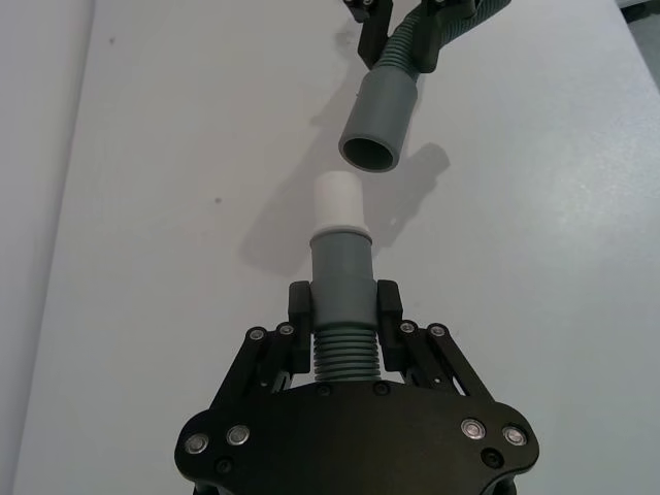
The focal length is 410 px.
Prompt: Compute the depth of the slimmer pipe at x=340, y=310 in camera coordinates. [millimetres] Leave out the unit.
Response: 143

Prompt: Depth reading at the point at x=554, y=462 (millimetres)? Leave out the unit.
Response: 200

Prompt: What's the range from the camera to the point at x=167, y=208 (millimetres)? Leave out the unit.
Response: 315

Prompt: depth check: the point at x=293, y=306 beyond the point at x=604, y=131? Reply YES or NO.
Response: NO

Prompt: Assess if the point at x=483, y=153 is at a larger distance from the camera than the point at x=617, y=230. Reply YES or NO.
Response: YES

Prompt: Camera distance of the point at x=89, y=373 (millimetres)? Leave out the unit.
Response: 257

Prompt: How far would I have to move to get from the slimmer pipe at x=340, y=310 to the point at x=554, y=462 in a straight line (millimetres)? Leave out the unit.
Response: 149

